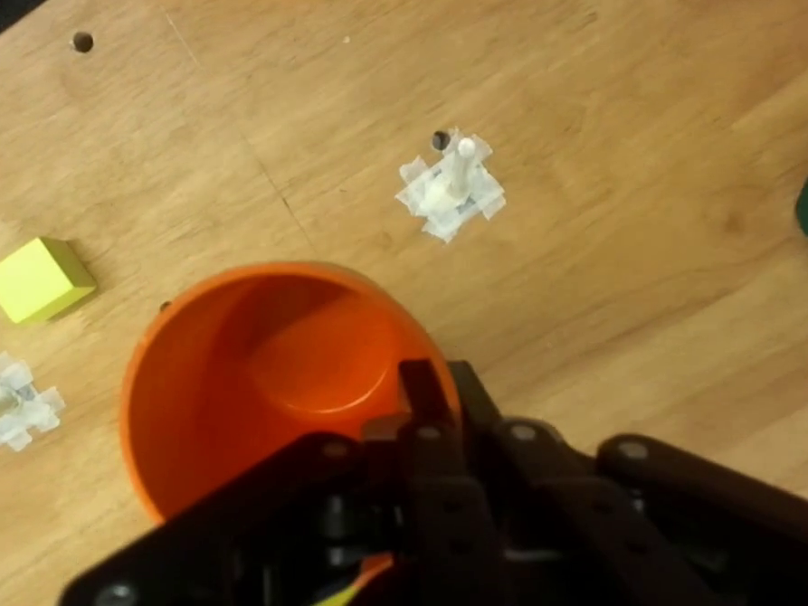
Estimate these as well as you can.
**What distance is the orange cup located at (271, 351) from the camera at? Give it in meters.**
0.221 meters.

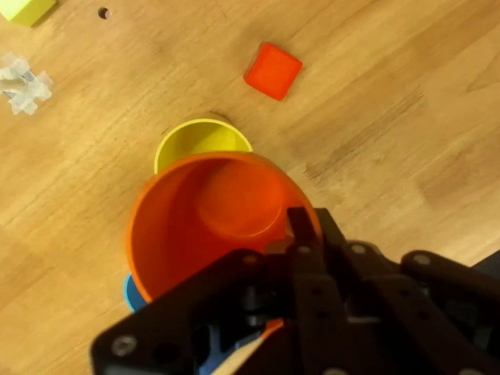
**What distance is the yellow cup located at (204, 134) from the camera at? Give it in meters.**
0.344 meters.

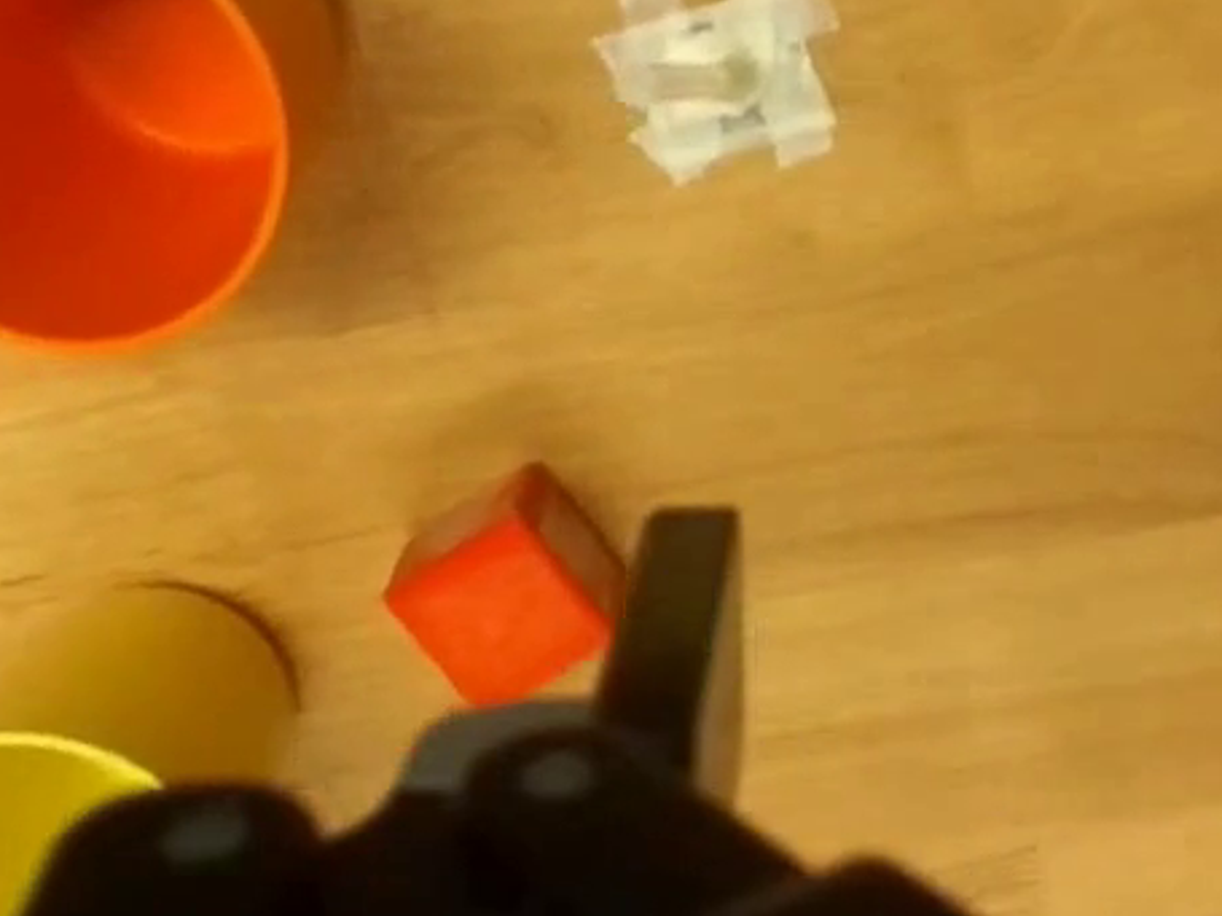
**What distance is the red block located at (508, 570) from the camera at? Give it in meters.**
0.415 meters.

